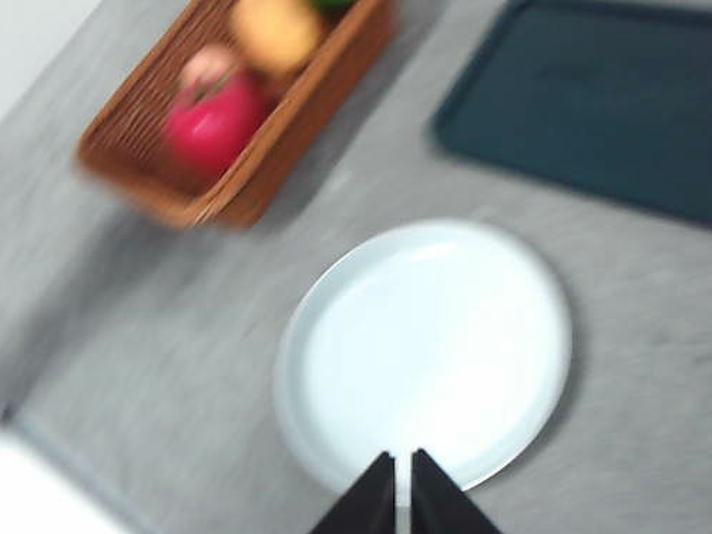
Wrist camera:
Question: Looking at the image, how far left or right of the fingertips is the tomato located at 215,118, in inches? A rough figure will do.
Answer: left by 6 in

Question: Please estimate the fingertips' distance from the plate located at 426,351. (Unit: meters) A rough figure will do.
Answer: roughly 0.28 m

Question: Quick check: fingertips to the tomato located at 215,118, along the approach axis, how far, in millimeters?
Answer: roughly 416 mm

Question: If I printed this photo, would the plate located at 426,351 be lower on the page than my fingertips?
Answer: no

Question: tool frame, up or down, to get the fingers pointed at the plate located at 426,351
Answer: down

